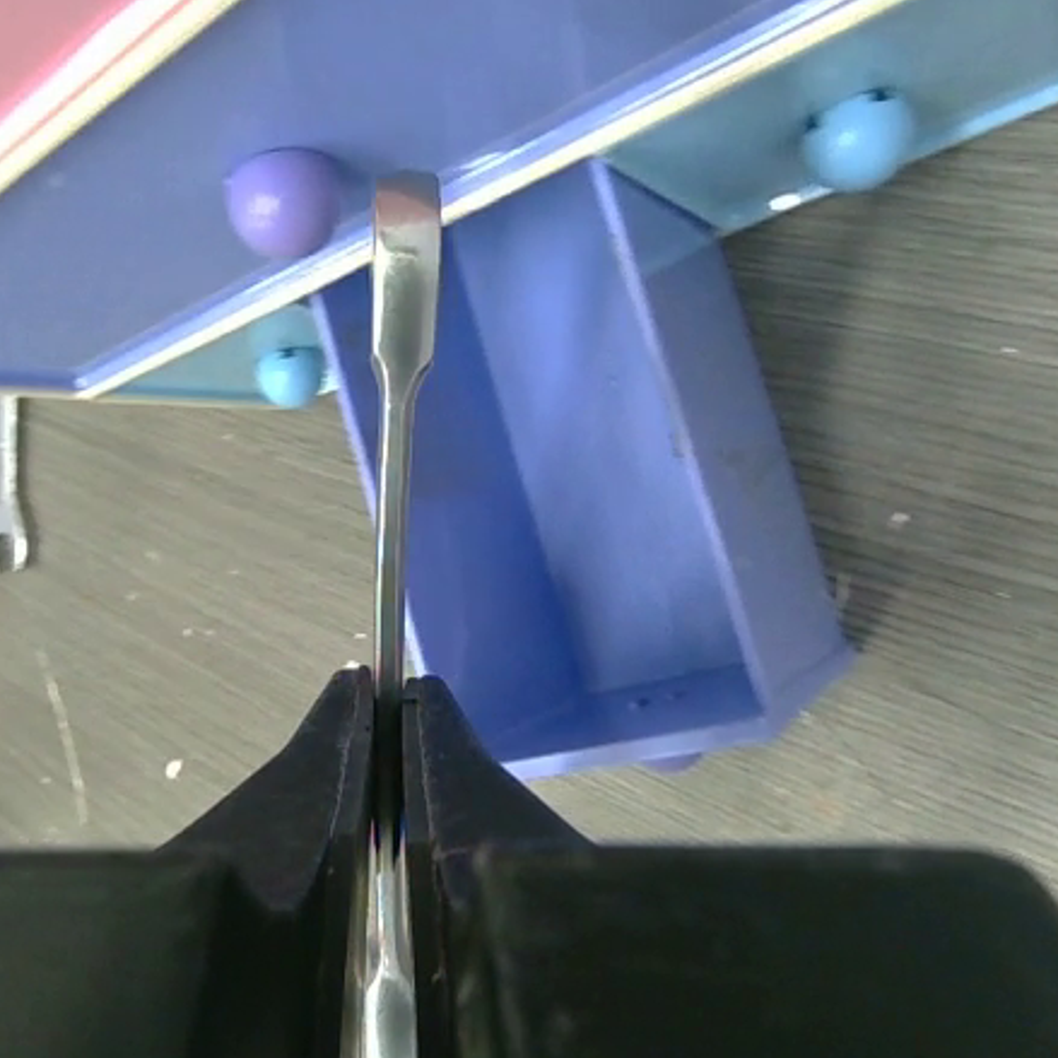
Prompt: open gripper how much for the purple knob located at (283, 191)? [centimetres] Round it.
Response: around 2 centimetres

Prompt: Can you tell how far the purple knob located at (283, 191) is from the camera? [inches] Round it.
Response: around 6 inches

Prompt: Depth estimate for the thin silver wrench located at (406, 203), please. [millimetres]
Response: around 103 millimetres

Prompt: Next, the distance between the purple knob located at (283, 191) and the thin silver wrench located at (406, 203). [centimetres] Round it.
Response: around 5 centimetres

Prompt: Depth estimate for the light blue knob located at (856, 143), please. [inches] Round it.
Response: around 7 inches

